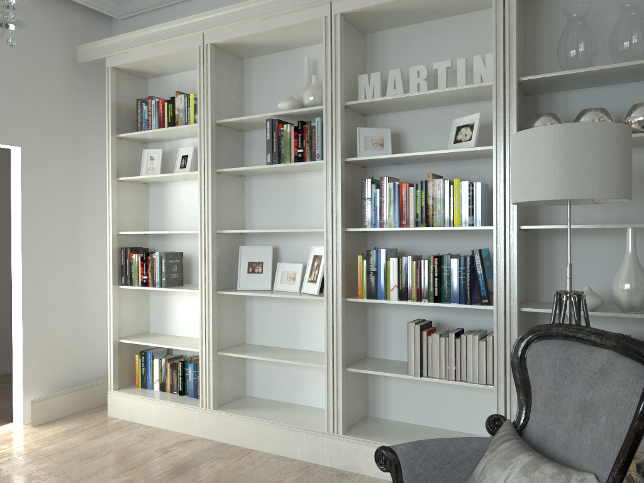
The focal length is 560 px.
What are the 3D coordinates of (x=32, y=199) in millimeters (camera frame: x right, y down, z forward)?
(-2119, -306, 4081)

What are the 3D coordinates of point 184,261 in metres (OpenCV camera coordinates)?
(-1.07, 0.15, 4.33)

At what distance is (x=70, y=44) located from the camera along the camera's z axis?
4.36 metres

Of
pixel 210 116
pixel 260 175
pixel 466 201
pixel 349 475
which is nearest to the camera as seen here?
pixel 466 201

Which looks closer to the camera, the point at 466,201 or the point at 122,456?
the point at 466,201

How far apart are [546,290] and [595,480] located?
1.59 metres

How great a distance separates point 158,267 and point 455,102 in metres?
2.36

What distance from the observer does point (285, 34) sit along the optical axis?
3.55m

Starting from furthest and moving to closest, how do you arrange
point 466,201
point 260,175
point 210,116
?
point 260,175, point 210,116, point 466,201

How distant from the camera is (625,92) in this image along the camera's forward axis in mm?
2823

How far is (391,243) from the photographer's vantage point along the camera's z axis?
3.47 metres

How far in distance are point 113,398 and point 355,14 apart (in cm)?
319

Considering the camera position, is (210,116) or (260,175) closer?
(210,116)

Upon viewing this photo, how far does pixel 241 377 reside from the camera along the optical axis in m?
4.01

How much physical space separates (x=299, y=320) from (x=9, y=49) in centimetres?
279

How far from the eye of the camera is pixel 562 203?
7.78 ft

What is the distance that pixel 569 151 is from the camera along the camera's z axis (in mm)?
1970

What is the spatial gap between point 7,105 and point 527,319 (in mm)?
3715

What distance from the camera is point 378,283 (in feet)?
10.4

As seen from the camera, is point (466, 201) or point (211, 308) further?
point (211, 308)

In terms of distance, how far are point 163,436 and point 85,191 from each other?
80.1 inches

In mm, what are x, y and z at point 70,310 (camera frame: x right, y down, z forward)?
(-1965, 542, 4351)

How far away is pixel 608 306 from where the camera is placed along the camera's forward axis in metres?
2.80
